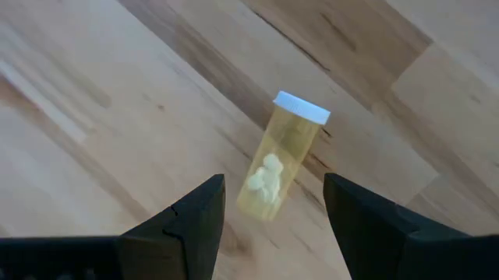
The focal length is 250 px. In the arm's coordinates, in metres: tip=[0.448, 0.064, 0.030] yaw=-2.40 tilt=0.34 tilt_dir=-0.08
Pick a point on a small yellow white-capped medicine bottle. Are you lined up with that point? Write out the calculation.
Small yellow white-capped medicine bottle: at (278, 159)
Going straight down, the gripper lands at: (287, 168)
Gap right in the picture ≈ -0.004 m
Gap up in the picture ≈ 0.005 m
Picture right, in the arm's axes = (cos(yaw), sin(yaw)) = (cos(-2.40), sin(-2.40)) = (-0.737, -0.675)
Picture up, in the arm's axes = (-sin(yaw), cos(yaw)) = (0.675, -0.737)
Move = gap right × picture right + gap up × picture up = -0.004 × (-0.737, -0.675) + 0.005 × (0.675, -0.737) = (0.006, -0.001) m
Target = tip + move = (0.448, 0.064) + (0.006, -0.001) = (0.454, 0.063) m
Length of the move = √(0.006² + (-0.001)²) = 0.006 m
Lined up (within 0.02 m)? 0.006 < 0.02, so yes
